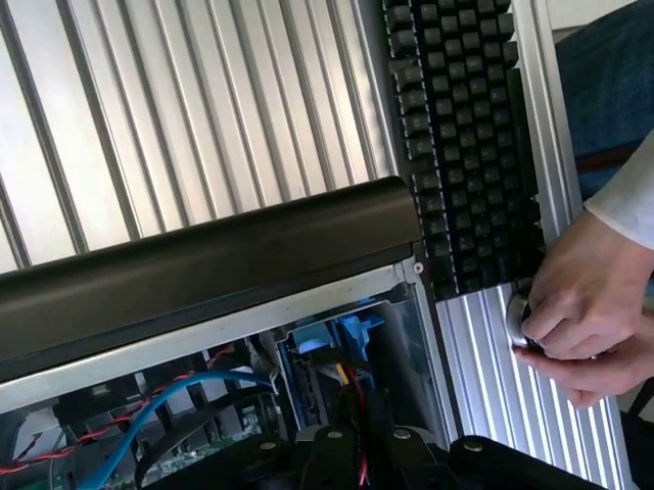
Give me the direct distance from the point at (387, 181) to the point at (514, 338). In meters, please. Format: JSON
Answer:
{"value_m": 0.293}
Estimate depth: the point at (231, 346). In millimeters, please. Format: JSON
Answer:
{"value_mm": 230}
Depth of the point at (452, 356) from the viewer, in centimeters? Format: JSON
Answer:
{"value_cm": 38.8}
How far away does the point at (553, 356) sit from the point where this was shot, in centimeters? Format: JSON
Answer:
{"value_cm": 36.8}
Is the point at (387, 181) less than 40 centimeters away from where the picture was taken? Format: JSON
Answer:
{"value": true}
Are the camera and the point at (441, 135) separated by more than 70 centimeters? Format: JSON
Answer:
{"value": false}
